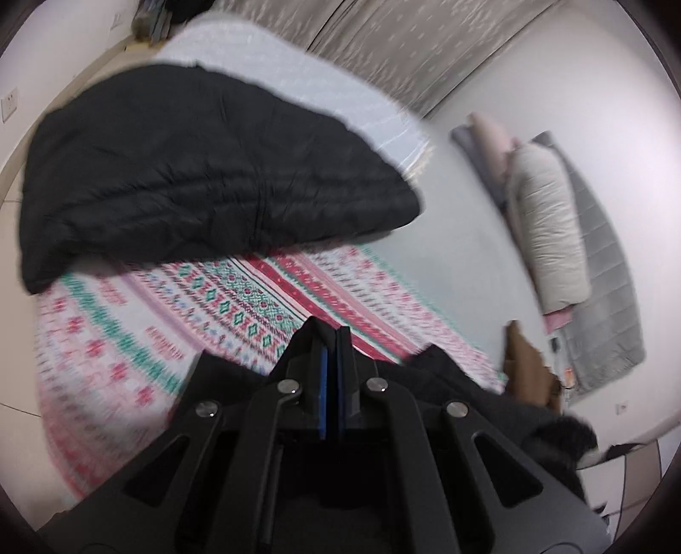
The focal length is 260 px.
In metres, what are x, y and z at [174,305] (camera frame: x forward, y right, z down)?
(0.191, -0.132, 0.032)

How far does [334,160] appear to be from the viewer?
285mm

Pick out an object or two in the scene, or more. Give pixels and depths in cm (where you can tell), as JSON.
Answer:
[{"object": "grey sheet", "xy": [464, 264], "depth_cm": 57.5}, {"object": "black garment", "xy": [464, 383]}, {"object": "black quilted jacket", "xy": [204, 170], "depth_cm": 18.2}]

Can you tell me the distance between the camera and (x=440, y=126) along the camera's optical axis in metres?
2.04

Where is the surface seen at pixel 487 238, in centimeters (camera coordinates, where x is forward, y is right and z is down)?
(80.6, 55.0, -10.4)

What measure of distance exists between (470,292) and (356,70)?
181.3 centimetres

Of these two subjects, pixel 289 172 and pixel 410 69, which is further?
pixel 410 69

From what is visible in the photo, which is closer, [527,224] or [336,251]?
[336,251]

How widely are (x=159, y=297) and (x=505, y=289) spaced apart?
0.87 metres

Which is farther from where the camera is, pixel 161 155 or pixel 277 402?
pixel 161 155

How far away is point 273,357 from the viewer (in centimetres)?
23.1

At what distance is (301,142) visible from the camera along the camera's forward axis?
258 millimetres

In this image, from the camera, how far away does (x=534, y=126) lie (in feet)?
4.46

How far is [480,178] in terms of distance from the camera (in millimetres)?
1266

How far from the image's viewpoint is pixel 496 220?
1063 mm

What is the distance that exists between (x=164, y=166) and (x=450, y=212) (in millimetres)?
698

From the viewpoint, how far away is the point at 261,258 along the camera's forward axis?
0.27 metres

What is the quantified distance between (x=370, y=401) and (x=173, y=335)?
17.6 cm
